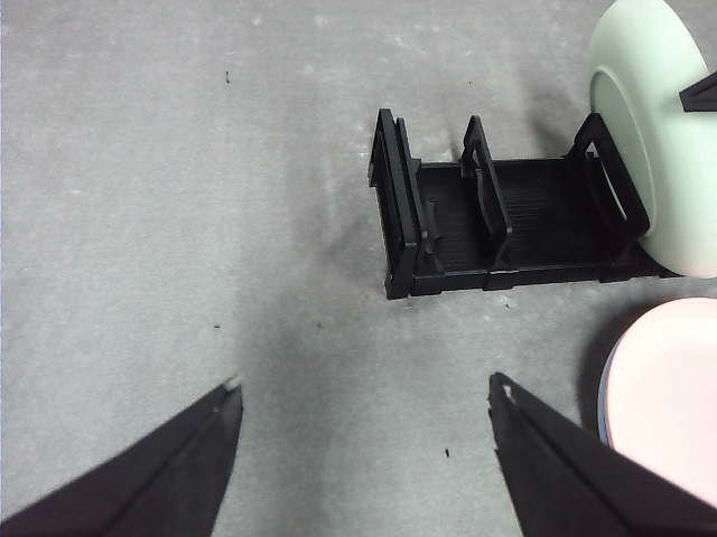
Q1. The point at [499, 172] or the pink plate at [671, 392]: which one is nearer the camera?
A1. the pink plate at [671, 392]

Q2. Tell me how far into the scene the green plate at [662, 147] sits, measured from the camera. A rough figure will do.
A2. 0.29 m

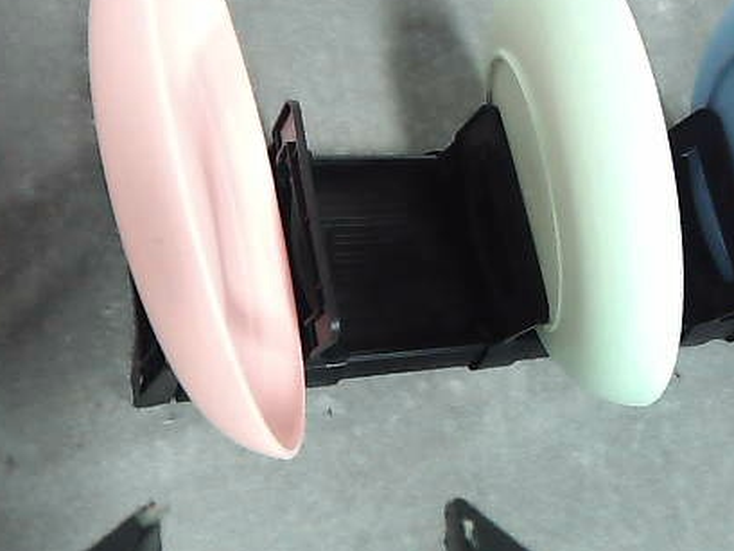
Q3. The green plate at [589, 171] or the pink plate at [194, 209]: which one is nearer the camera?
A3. the pink plate

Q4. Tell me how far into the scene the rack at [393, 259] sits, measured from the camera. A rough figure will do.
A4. 0.43 m

